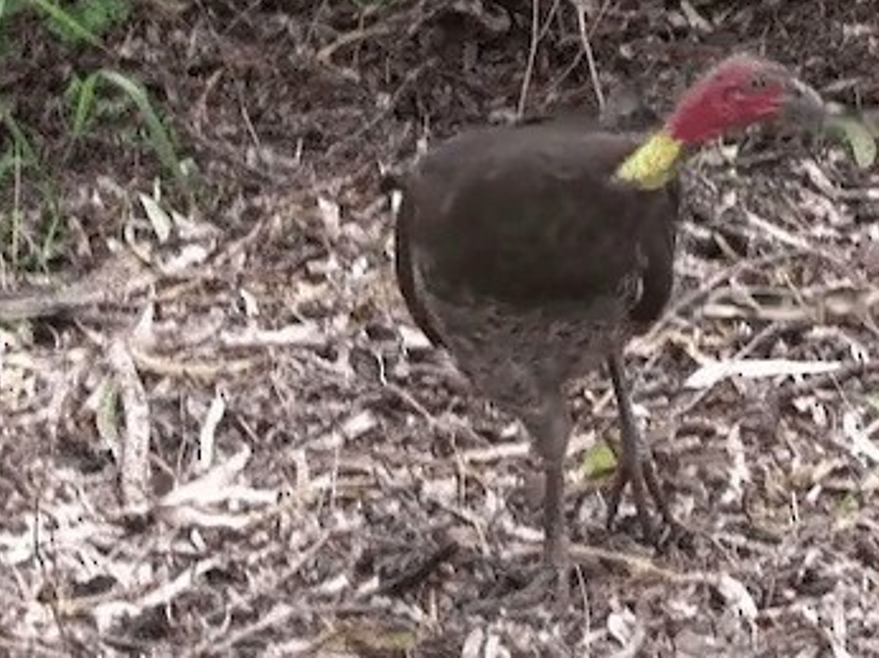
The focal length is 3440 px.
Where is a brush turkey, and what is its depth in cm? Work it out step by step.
Pixel: (567, 260)
Edges: (542, 580), (735, 57)
Size in the image = sqrt((735 - 542)**2 + (580 - 57)**2) = 557 px
Real size ~ 56.4 cm
Depth = focal length * real size / size in the image = 3440 * 56.4 / 557 = 348.3 cm
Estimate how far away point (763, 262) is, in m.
3.605
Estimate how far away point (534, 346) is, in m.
3.523
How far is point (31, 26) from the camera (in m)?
3.541
